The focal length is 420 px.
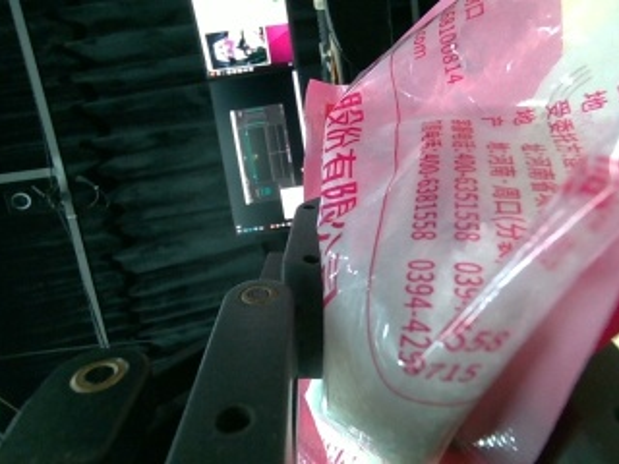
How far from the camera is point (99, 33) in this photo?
121.93 inches

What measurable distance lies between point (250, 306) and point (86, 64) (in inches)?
144.27

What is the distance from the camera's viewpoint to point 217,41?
2614 millimetres

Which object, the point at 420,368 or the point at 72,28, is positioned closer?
the point at 420,368

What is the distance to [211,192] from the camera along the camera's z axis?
10.365ft

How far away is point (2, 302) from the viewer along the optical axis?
11.756ft

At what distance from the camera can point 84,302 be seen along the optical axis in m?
3.539

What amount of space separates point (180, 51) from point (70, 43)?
80.9 centimetres

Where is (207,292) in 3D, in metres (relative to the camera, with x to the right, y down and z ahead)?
(-0.776, 0.473, 3.338)

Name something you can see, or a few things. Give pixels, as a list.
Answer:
- bag [480,254]

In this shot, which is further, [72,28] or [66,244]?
[66,244]

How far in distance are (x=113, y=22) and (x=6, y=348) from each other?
2743 millimetres

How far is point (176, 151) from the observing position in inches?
124.68

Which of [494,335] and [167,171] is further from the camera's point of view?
[167,171]

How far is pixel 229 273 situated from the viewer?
3.254m

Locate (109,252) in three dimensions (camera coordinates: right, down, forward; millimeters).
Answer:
(-1550, 159, 3424)

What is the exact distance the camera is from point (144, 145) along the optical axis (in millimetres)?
3208

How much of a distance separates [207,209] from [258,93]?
38.72 inches
